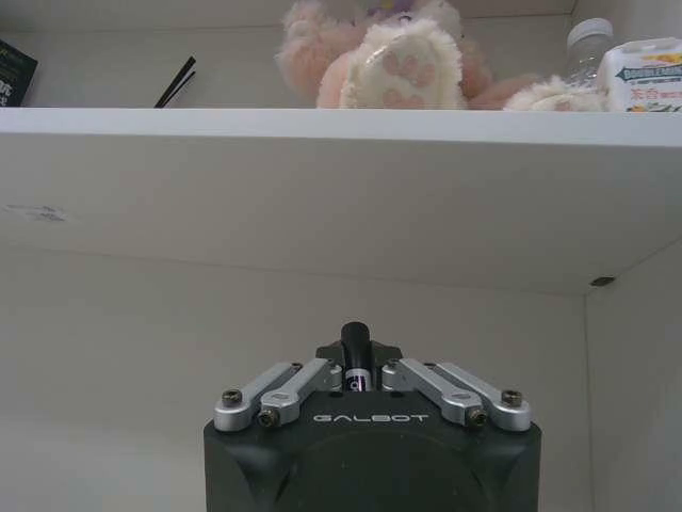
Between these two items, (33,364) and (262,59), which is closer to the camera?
(33,364)

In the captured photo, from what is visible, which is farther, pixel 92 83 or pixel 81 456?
pixel 92 83

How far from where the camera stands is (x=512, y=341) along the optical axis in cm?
35.1

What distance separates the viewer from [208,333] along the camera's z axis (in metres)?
0.40

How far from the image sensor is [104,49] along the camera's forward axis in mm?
523

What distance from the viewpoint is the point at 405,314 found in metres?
0.37

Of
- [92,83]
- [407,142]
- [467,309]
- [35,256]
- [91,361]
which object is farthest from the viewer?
[92,83]

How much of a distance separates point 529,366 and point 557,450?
0.07m

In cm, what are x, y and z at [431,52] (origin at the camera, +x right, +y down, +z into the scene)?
(4.7, -10.2, 20.4)

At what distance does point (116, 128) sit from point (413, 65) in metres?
0.15

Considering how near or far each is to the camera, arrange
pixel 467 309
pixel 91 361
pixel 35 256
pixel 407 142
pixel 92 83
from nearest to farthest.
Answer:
1. pixel 407 142
2. pixel 467 309
3. pixel 91 361
4. pixel 35 256
5. pixel 92 83

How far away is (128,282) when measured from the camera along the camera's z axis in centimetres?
42.1

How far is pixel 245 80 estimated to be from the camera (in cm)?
46.7

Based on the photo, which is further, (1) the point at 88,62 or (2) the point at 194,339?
(1) the point at 88,62

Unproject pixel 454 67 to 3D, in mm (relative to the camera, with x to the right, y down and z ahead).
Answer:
(60, -97, 208)

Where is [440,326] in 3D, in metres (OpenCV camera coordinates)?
(0.091, 0.059, 0.364)

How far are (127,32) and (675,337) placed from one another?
2.086 feet

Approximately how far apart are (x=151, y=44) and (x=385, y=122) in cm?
46.6

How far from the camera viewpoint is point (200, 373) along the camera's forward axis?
38.6 cm

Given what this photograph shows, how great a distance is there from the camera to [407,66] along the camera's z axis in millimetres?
203

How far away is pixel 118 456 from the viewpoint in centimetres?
37.8

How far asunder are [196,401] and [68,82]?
0.43 m

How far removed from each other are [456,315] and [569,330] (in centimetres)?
9.2
